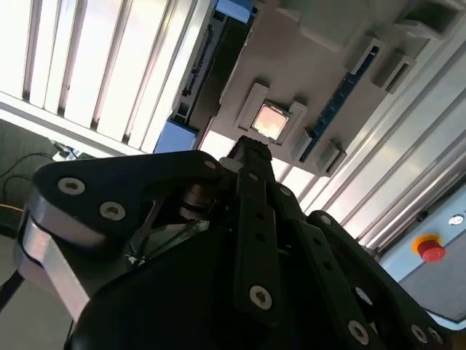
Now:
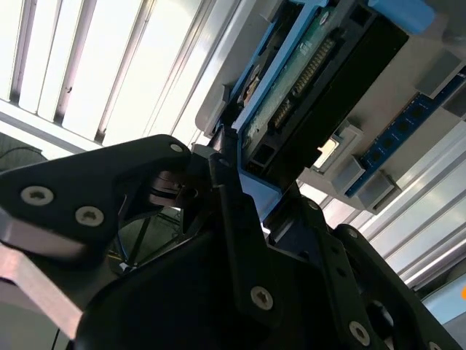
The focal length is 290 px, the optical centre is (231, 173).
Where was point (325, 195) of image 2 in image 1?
[285, 164]
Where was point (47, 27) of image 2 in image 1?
[48, 37]
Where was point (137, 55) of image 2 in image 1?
[120, 56]
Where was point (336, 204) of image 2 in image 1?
[295, 171]
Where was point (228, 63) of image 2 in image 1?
[191, 57]
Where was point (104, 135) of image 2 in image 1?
[98, 124]
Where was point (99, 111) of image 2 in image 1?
[93, 103]
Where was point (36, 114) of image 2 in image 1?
[43, 108]
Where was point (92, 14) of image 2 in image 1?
[82, 25]
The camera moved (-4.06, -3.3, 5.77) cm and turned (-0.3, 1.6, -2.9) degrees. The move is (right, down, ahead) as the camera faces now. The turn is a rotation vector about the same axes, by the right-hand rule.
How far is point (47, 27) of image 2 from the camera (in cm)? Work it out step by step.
In image 1: (48, 37)
Lens distortion: small
Without the rotation = (48, 37) rotated by (0.3, -1.6, 2.9) degrees = (43, 23)
Shift in x = 43 - 47 = -4 px, too small to triangulate
Depth by eye ≈ 23.2 cm
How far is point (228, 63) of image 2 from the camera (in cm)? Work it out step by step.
In image 1: (191, 57)
Lens distortion: small
Without the rotation = (191, 57) rotated by (0.3, -1.6, 2.9) degrees = (189, 53)
Shift in x = 189 - 228 = -39 px
Pixels from centre = 189 - 231 = -42 px
Depth = (focal length × move right - pixels from centre × move ahead) / shift = (290 × (-4.06) - (-42) × 5.77) / (-39) = (-1177.4 - (-242.34)) / (-39) = -935.06 / (-39) = 24.0 cm
